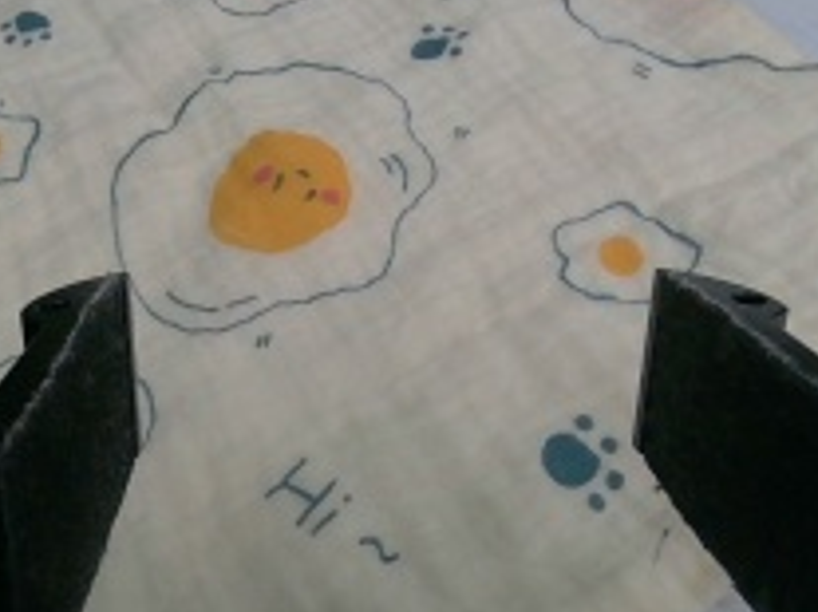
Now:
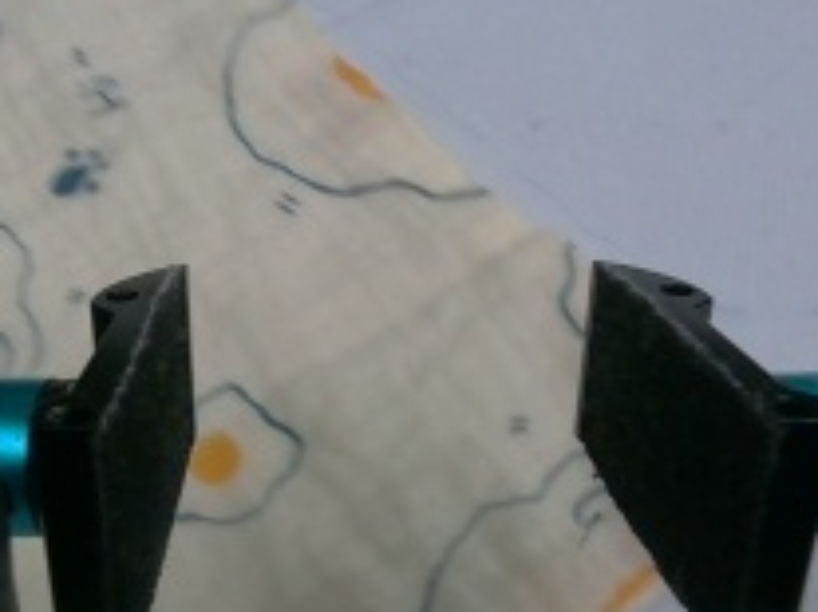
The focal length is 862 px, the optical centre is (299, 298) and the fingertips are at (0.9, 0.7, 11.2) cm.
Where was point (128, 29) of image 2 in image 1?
out of view
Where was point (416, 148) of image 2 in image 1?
[755, 31]
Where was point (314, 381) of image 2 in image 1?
[703, 198]
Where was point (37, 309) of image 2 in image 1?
[427, 141]
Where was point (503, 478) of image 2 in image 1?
out of view
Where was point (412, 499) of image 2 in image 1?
out of view
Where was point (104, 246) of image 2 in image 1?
[476, 97]
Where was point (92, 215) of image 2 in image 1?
[459, 73]
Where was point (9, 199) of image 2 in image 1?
[373, 61]
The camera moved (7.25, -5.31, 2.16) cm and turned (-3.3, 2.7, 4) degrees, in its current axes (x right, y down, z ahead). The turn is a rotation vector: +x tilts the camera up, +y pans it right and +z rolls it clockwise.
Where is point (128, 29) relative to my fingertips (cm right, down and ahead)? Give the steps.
Match in image 1: out of view, so can't triangulate
Estimated depth ≈ 23.2 cm
Right of the camera = (x - centre x) · depth / focal length = (128 - 299) · 23.2 / 862 = -4.6 cm
Down from the camera = (y - centre y) · depth / focal length = (29 - 298) · 23.2 / 862 = -7.2 cm
Offset = (right, down, depth) - fingertips = (-4.6, -7.2, 23.2) - (0.9, 0.7, 11.2) = (-5.5, -7.9, 12.0) cm
Between the fingers? no
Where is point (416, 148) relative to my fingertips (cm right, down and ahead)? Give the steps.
Match in image 1: (755, 31)
Lens distortion: small
Corrected for the turn = (755, 31) rotated by (3.3, -2.7, -4) degrees = (692, -48)
Shift in x = 692 - 416 = 276 px
Pixels from centre = 692 - 299 = 393 px
Depth = (focal length · move right - pixels from centre · move ahead) / shift = (862 · 7.25 - 393 · 2.16) / 276 = (6249.5 - 848.88) / 276 = 5400.62 / 276 = 19.6 cm
Right of the camera = (x - centre x) · depth / focal length = (416 - 299) · 19.6 / 862 = 2.7 cm
Down from the camera = (y - centre y) · depth / focal length = (148 - 298) · 19.6 / 862 = -3.4 cm
Offset = (right, down, depth) - fingertips = (2.7, -3.4, 19.6) - (0.9, 0.7, 11.2) = (1.8, -4.1, 8.4) cm
Between the fingers? no
